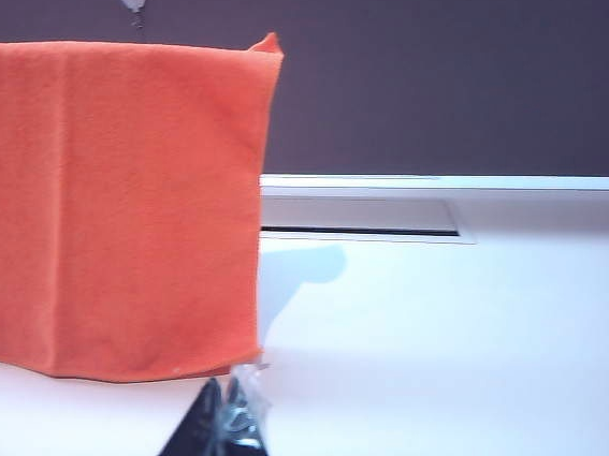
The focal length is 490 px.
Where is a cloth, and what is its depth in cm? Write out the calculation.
Position in the image: (91, 168)
Opposite edges: (101, 379), (103, 43)
Apparent size = √((103 - 101)² + (379 - 43)²) = 336 px
True size ≈ 23.8 cm
Depth = focal length × true size / apparent size = 490 × 23.8 / 336 = 34.7 cm
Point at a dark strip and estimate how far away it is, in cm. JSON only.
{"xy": [359, 231], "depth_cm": 54.9}
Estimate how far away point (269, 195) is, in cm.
64.7
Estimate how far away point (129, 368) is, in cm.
35.5
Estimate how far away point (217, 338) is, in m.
0.367
